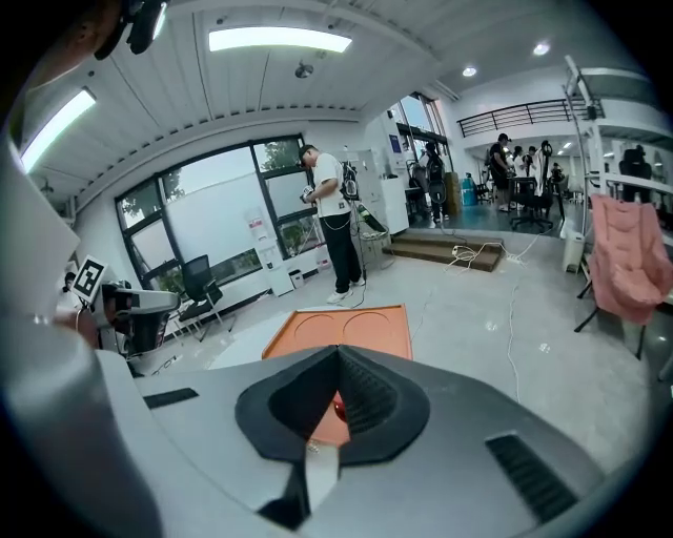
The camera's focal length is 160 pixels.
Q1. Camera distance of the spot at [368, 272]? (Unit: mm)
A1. 2339 mm or so.

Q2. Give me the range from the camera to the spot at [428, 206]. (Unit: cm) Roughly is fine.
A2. I'd estimate 381 cm.

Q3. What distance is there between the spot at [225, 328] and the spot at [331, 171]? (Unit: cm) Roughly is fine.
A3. About 234 cm, straight-line.

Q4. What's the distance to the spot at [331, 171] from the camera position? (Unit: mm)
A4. That's 1380 mm.

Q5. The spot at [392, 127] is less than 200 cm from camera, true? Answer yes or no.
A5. No

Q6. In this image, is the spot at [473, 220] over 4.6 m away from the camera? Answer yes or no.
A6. No

